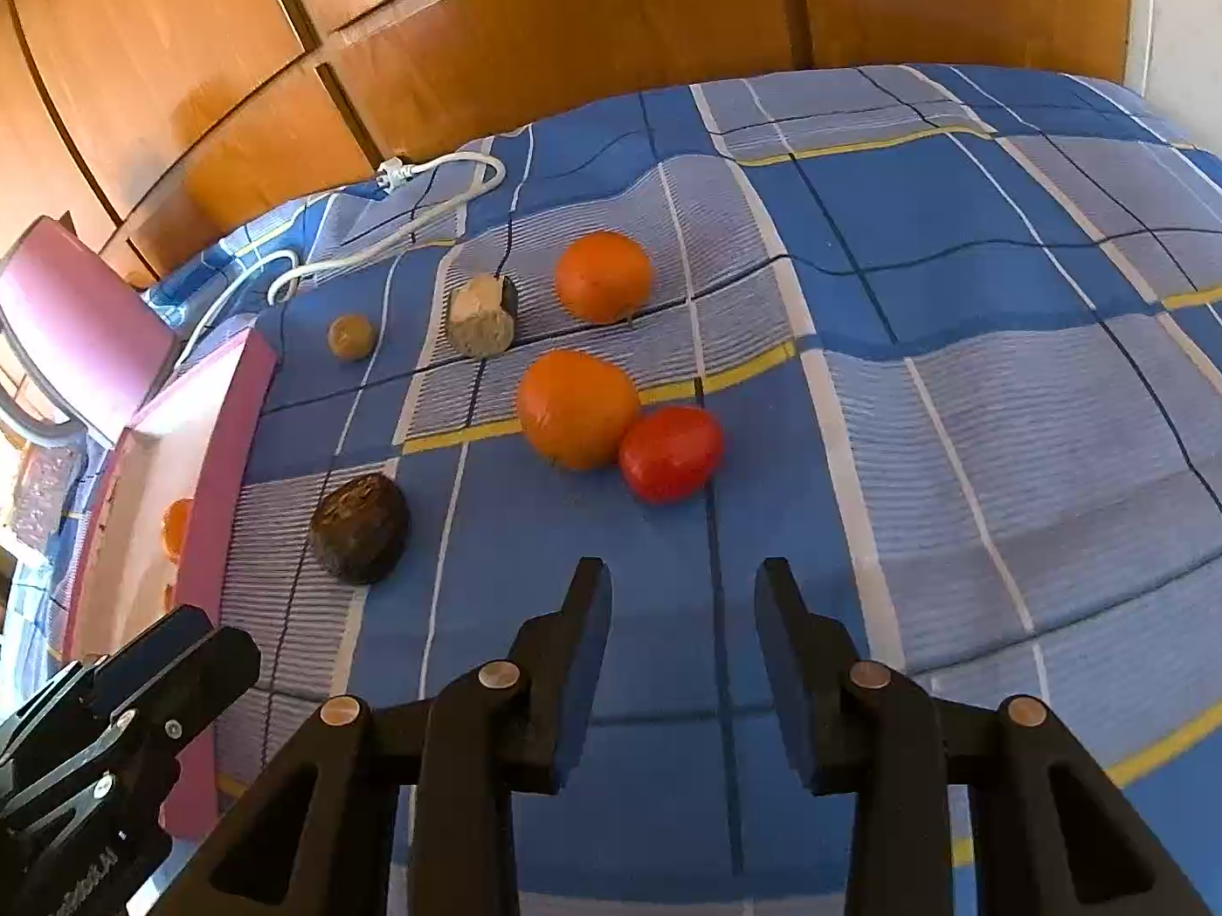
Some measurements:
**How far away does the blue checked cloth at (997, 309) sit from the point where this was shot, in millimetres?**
about 176 millimetres

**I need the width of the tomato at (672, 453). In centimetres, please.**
about 3.0 centimetres

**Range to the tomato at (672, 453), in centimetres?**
about 15.1 centimetres

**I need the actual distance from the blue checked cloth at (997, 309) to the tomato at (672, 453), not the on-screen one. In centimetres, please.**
about 13.7 centimetres

